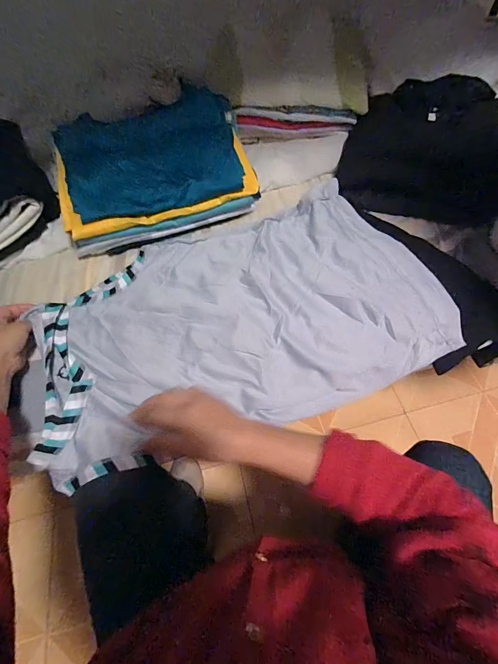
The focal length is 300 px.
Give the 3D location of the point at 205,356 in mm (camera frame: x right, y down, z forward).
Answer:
(-69, 38, 474)

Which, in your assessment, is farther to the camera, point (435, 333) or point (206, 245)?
point (206, 245)

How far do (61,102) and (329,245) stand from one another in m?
0.662

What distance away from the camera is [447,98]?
0.641 m

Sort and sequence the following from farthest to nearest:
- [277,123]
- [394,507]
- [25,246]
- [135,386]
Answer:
[277,123]
[25,246]
[135,386]
[394,507]

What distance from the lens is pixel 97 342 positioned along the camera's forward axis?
1.606 feet

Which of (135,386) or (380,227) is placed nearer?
(135,386)

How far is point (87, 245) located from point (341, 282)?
47.0 centimetres

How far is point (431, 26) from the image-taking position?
667 mm

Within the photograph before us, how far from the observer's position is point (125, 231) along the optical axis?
0.555 meters

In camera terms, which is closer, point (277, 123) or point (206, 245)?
point (206, 245)

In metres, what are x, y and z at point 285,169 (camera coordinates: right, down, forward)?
(0.083, -0.362, 0.669)

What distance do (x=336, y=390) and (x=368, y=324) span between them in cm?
11.9

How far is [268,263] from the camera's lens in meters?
0.531

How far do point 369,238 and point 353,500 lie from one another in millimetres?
448

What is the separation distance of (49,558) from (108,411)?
22.77 inches

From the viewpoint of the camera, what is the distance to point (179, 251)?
56.6 cm

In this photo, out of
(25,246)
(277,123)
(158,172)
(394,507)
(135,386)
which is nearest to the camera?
(394,507)

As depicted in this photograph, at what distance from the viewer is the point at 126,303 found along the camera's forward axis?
517 millimetres

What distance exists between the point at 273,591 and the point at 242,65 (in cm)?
84.4

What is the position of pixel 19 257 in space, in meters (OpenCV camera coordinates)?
(-0.452, -0.146, 0.590)

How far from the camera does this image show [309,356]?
0.477 meters

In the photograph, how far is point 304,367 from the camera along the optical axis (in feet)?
1.566
